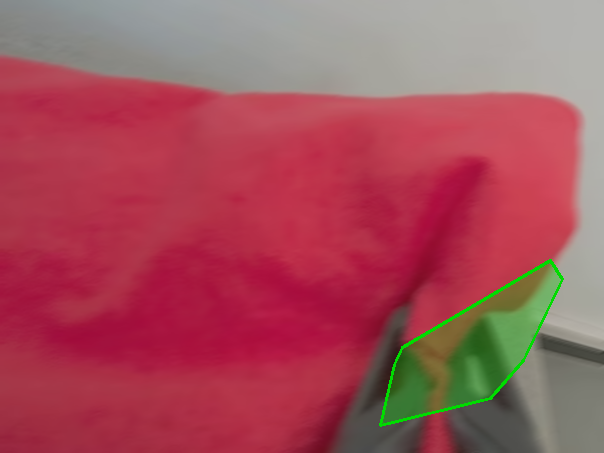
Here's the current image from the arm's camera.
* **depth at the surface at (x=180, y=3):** 37.4 cm
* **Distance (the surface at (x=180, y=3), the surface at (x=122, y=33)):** 4.3 cm
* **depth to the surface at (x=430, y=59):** 37.2 cm
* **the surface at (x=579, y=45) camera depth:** 34.6 cm
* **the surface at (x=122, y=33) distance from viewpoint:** 39.4 cm
